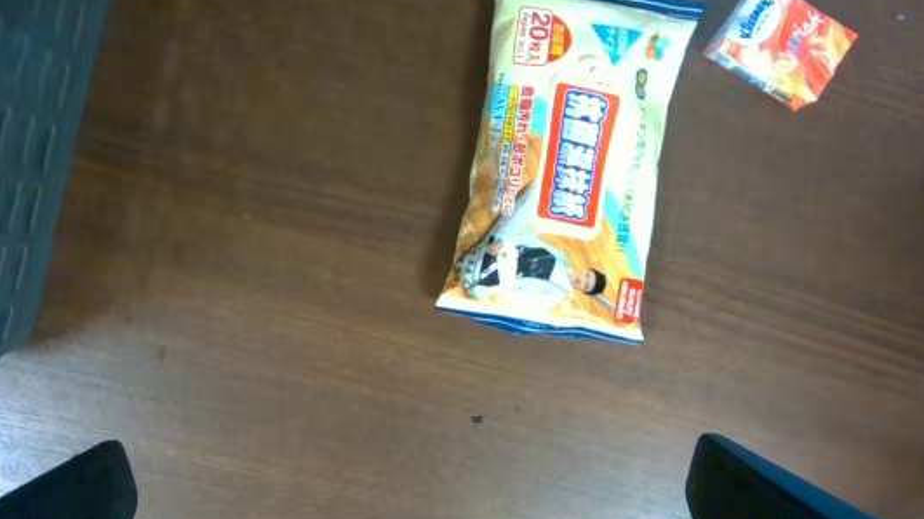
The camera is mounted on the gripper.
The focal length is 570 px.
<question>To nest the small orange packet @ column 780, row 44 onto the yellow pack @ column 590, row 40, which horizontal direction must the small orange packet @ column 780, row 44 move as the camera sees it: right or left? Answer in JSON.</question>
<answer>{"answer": "left"}</answer>
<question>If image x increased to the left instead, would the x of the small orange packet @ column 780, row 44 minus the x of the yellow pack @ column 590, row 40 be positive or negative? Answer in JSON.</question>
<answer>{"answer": "negative"}</answer>
